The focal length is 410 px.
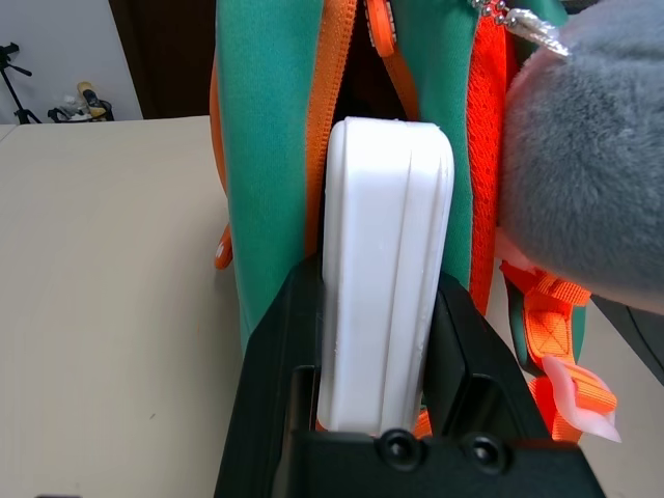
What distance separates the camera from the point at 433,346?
0.349ft

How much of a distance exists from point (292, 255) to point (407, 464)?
0.080 metres

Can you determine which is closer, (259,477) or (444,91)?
(259,477)

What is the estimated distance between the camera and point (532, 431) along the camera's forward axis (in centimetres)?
7.2

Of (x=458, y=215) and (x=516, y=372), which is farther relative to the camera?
(x=458, y=215)

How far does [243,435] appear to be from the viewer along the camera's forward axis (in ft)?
0.220

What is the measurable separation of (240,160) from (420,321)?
0.067 metres

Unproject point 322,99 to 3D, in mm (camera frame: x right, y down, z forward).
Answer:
(-3, -43, 117)

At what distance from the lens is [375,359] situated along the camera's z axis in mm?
108

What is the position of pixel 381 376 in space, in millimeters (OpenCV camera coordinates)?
(13, 33, 109)

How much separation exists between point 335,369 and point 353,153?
56 millimetres

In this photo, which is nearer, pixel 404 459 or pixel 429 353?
pixel 404 459

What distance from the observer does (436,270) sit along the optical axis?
103 millimetres

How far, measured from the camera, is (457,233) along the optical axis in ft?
0.412

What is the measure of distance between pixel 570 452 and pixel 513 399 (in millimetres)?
16

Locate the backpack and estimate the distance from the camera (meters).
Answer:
(271,157), 0.118 meters

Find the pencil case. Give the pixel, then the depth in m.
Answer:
(386, 269), 0.102 m

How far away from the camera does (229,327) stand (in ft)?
0.927

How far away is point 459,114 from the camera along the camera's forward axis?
0.115 metres
